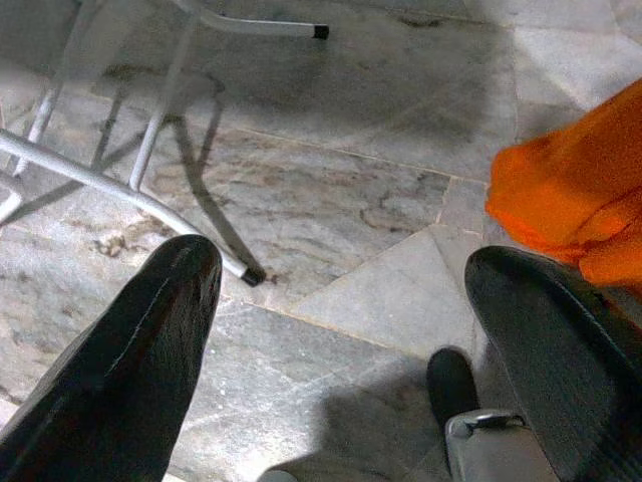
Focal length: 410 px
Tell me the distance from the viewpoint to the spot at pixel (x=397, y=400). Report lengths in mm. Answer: around 627 mm
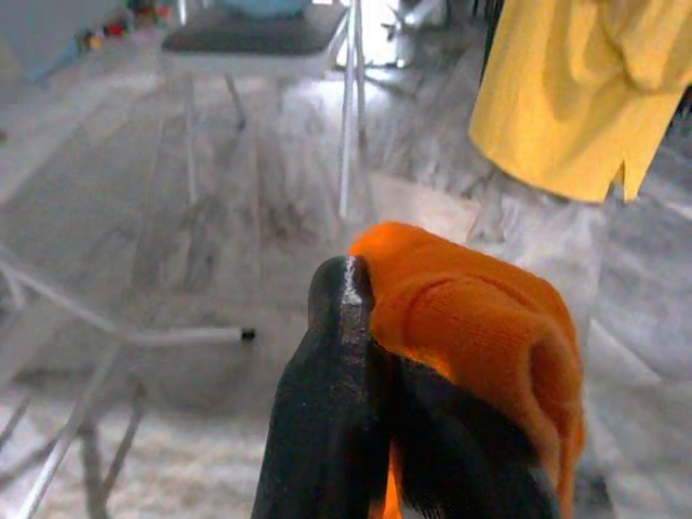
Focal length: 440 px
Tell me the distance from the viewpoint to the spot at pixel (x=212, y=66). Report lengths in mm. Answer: around 846 mm
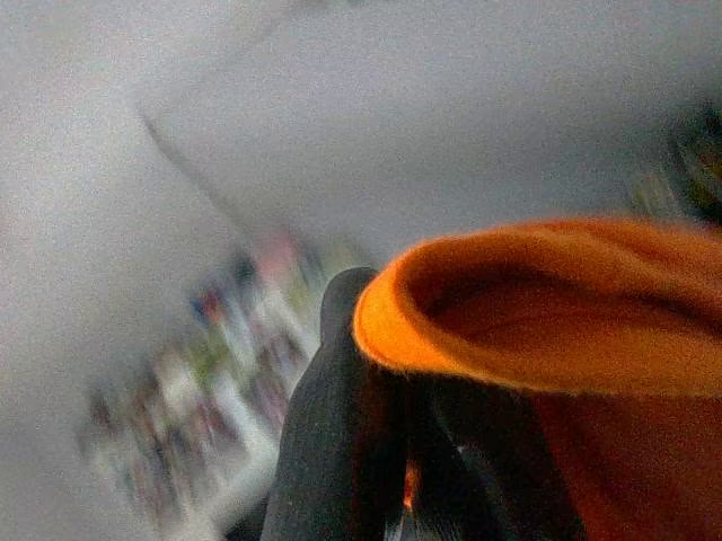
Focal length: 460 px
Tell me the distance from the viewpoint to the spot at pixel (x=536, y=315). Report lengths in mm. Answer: around 62 mm
